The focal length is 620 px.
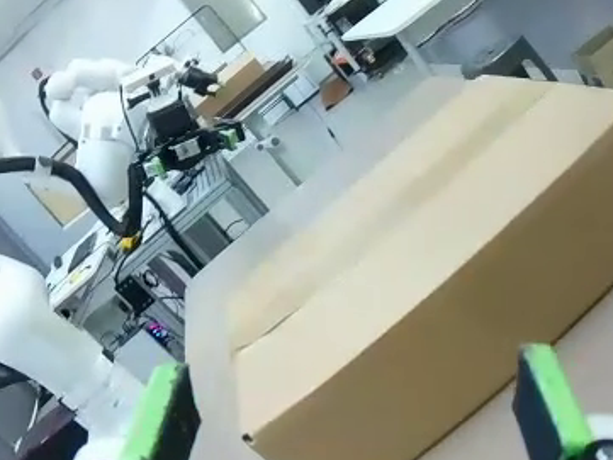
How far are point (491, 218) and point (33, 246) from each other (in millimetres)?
5467

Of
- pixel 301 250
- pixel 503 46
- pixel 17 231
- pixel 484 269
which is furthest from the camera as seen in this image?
pixel 17 231

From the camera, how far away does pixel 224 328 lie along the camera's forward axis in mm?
826

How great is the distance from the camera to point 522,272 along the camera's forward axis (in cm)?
38.3

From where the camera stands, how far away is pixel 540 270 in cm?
38.6

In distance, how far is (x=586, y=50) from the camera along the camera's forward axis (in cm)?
218.9

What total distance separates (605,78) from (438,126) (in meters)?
1.970

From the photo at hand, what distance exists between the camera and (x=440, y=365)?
0.385 m

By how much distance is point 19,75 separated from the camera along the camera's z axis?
4907mm

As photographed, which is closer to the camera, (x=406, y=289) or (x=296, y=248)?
(x=406, y=289)

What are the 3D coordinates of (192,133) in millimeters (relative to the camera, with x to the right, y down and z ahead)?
(-155, -130, 819)

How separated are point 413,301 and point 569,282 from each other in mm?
114

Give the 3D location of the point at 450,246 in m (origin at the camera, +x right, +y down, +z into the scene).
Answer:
(0.095, 0.012, 0.399)

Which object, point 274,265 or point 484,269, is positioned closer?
point 484,269

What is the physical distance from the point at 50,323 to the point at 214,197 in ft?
5.721

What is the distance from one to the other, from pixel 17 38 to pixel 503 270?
545.0 centimetres

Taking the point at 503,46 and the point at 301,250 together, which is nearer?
the point at 301,250

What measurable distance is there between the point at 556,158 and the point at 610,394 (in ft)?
0.521

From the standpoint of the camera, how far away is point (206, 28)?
5.187 meters

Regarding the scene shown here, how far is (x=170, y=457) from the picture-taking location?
129 millimetres

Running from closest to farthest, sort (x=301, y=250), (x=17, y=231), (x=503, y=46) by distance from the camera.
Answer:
(x=301, y=250)
(x=503, y=46)
(x=17, y=231)

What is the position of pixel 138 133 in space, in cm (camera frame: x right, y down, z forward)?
(-23.2, -13.1, 81.8)

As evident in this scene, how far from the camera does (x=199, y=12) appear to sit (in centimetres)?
514.4
